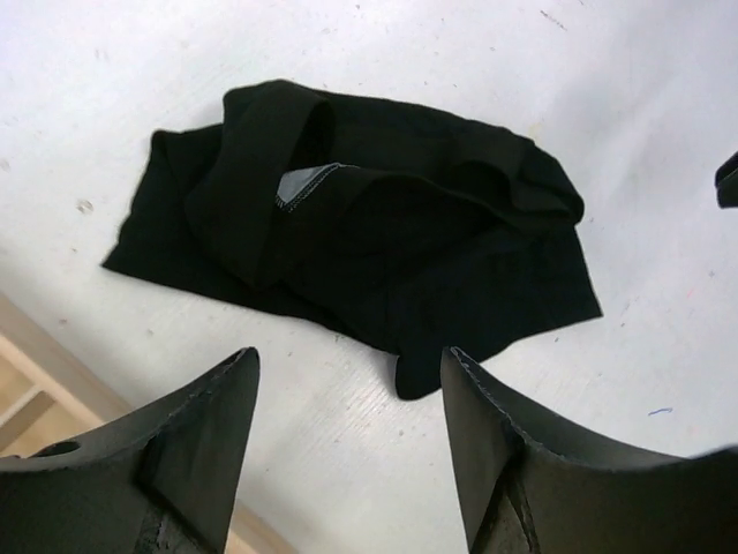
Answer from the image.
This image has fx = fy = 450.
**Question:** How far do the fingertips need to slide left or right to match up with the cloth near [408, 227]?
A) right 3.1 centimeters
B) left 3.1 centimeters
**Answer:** A

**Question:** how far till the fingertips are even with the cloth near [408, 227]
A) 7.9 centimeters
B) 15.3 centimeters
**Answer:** B

